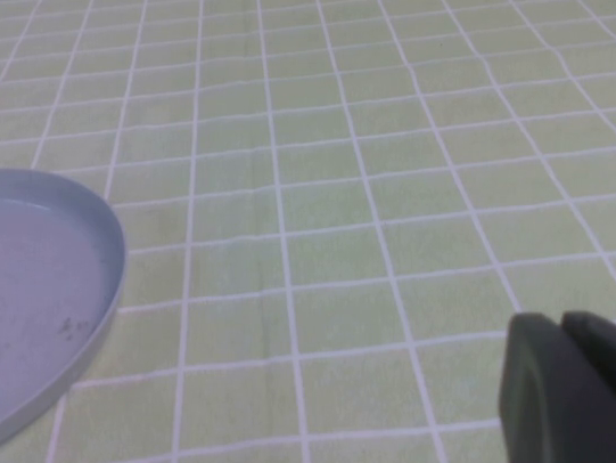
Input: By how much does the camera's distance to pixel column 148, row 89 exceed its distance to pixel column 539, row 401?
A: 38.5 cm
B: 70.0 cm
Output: A
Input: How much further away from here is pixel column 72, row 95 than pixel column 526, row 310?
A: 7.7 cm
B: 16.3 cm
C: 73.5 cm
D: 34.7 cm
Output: B
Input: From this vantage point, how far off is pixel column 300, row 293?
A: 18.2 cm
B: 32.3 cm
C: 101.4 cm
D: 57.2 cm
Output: B
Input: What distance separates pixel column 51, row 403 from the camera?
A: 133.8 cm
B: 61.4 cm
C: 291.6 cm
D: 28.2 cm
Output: D
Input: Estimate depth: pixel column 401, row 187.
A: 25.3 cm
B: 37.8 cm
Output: B
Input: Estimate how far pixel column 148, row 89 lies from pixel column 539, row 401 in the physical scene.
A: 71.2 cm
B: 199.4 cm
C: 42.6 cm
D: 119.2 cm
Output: C
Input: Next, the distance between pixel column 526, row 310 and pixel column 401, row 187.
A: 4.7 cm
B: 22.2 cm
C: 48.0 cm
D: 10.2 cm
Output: D
